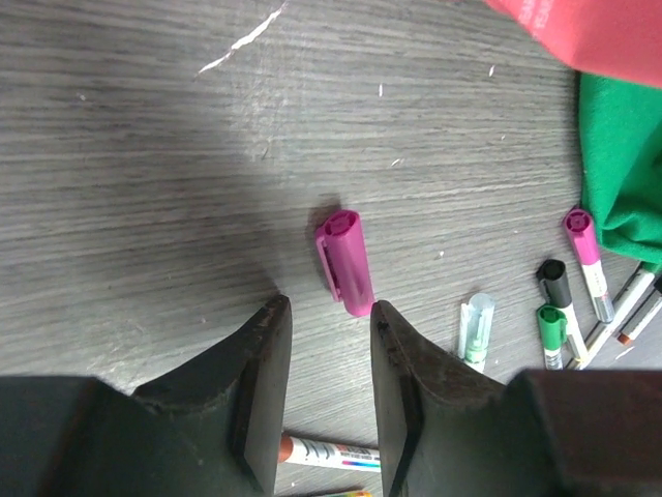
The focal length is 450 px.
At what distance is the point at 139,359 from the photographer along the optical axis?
132 mm

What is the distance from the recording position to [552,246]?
0.23 metres

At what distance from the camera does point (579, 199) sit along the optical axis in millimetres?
213

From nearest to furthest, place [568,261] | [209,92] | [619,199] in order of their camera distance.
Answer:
[209,92] < [619,199] < [568,261]

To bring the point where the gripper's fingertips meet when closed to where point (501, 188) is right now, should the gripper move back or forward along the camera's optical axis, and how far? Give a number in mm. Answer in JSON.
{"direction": "forward", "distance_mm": 28}

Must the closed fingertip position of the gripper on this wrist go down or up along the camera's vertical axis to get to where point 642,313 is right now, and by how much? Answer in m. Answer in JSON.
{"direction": "down", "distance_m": 0.033}

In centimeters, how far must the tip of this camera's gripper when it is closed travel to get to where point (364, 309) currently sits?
1.5

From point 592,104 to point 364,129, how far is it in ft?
0.30

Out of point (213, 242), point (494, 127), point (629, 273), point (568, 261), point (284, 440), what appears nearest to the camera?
point (213, 242)

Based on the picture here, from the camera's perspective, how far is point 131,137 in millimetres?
99

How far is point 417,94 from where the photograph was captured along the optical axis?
0.432 feet

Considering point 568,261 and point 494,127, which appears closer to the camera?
point 494,127

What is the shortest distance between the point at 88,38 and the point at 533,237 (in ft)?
0.63

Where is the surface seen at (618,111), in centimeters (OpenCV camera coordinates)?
(10.3, -4.9, 15.9)

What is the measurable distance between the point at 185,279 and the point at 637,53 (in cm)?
11.2

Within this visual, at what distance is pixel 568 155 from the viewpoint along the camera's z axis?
189mm

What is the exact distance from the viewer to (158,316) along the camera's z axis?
12.7 centimetres

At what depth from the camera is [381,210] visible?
150mm

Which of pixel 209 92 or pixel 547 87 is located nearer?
pixel 209 92

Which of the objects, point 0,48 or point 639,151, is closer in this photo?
point 0,48

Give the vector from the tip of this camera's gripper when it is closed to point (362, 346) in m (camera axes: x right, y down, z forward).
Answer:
(0.014, 0.022, 0.037)

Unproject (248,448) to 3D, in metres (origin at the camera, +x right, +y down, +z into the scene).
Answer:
(-0.015, 0.036, 0.080)

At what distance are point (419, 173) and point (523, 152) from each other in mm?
52

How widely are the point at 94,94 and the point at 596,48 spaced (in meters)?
0.10

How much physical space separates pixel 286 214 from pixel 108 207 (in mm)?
47

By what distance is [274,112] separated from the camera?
0.369 ft

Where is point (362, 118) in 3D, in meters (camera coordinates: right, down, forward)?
(0.009, -0.037, 0.127)
